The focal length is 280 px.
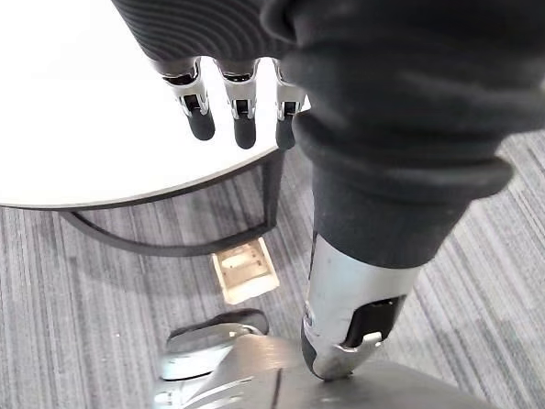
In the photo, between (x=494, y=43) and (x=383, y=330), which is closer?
(x=494, y=43)

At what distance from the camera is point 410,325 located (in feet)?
1.637

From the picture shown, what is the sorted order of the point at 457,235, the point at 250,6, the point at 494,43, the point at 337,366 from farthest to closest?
the point at 457,235 → the point at 337,366 → the point at 250,6 → the point at 494,43

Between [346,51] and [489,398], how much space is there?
2.137 feet

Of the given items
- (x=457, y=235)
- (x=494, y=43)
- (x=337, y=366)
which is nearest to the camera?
(x=494, y=43)

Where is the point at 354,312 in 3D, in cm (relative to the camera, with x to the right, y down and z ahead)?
(2.5, 3.2, 8.2)

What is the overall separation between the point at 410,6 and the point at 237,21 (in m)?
0.045

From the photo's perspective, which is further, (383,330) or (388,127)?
(383,330)

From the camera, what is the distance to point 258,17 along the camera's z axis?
7.0 centimetres

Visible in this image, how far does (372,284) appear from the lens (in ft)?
0.242

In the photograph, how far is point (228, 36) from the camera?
7.8 cm

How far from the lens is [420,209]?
58 millimetres

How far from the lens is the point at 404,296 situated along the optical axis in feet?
0.260

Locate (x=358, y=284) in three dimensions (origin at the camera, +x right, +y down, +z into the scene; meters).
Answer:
(0.023, 0.022, 0.075)

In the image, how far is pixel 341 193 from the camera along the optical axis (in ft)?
0.201

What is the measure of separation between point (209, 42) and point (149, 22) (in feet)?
0.053

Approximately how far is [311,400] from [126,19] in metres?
0.133

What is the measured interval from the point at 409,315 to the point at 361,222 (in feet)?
1.757

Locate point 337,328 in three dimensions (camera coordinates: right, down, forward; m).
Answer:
(0.021, 0.041, 0.089)

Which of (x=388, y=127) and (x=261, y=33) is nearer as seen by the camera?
(x=388, y=127)

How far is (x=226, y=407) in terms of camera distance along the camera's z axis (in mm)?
120

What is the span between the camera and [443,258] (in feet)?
1.737
